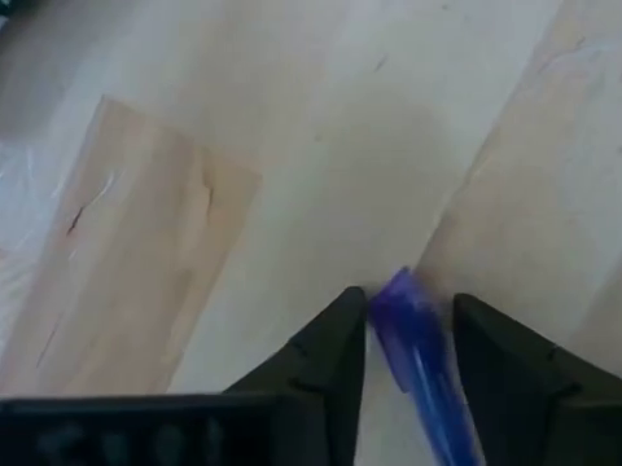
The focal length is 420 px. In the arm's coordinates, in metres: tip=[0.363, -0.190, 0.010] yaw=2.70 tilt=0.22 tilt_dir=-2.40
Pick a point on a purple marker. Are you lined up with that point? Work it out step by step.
Purple marker: pixel (408, 343)
Spot straight below the gripper: (413, 309)
Error right in the image: about -0.002 m
Error up in the image: about -0.005 m
Image right, in the arm's axes = (cos(yaw), sin(yaw)) = (cos(2.70), sin(2.70)) = (-0.904, 0.427)
Image up, in the arm's axes = (-sin(yaw), cos(yaw)) = (-0.427, -0.904)
Move = error right * image right + error up * image up = -0.002 * (-0.904, 0.427) + (-0.005) * (-0.427, -0.904) = (0.004, 0.004) m
Goal = tip + move = (0.363, -0.190) + (0.004, 0.004) = (0.367, -0.186) m
Length of the move = sqrt(0.004^2 + 0.004^2) = 0.006 m
Lined up (within 0.02 m)? 0.006 < 0.02, so yes
